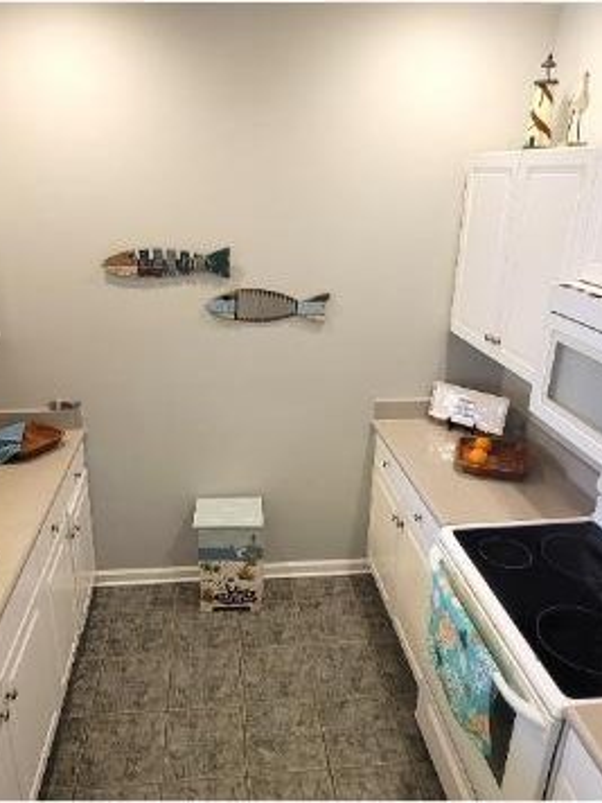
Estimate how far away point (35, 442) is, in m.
2.592
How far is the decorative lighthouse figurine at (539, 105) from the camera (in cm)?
230.7
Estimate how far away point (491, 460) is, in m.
2.361
